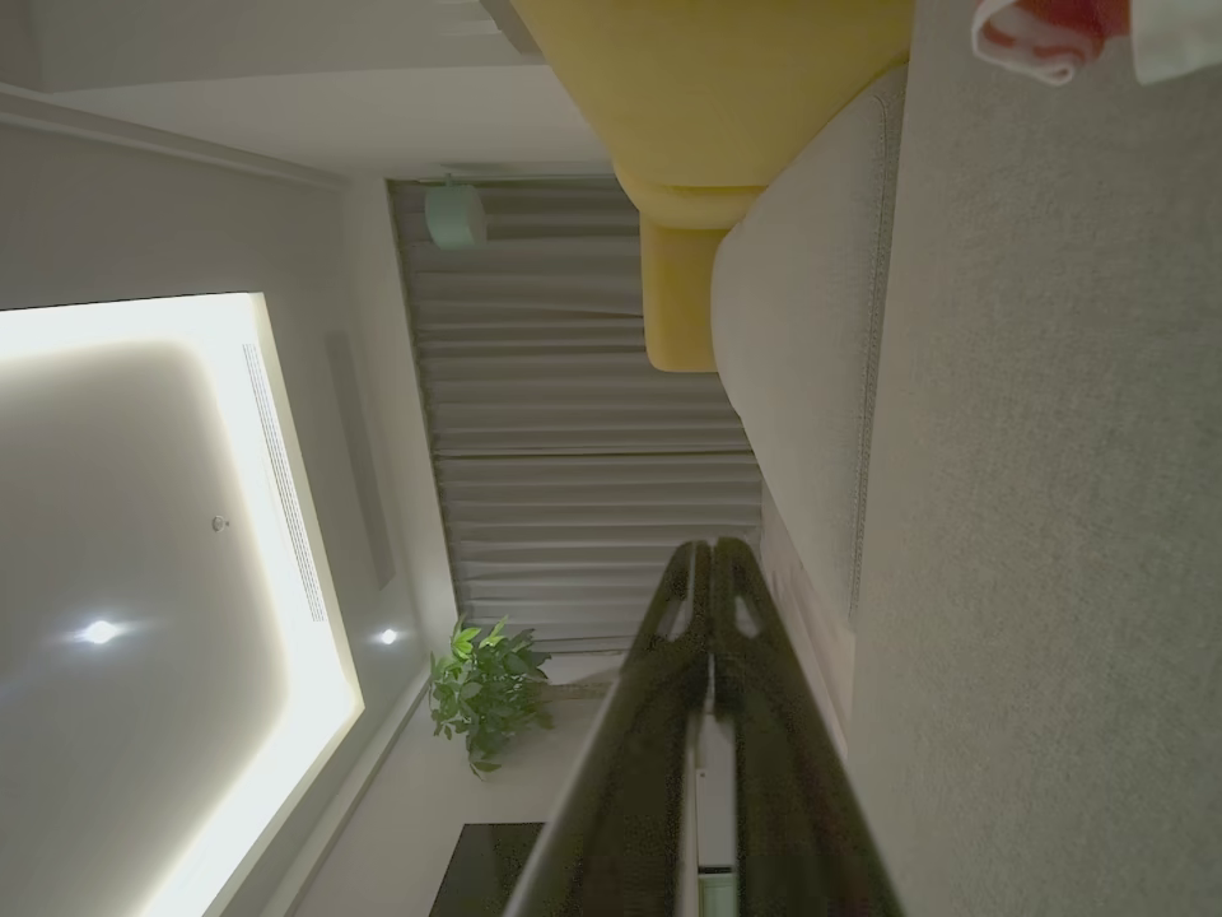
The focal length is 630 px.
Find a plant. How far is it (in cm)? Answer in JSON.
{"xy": [486, 676], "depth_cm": 344.4}
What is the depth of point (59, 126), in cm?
171.1
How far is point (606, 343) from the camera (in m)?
3.627
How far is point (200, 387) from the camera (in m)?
2.609
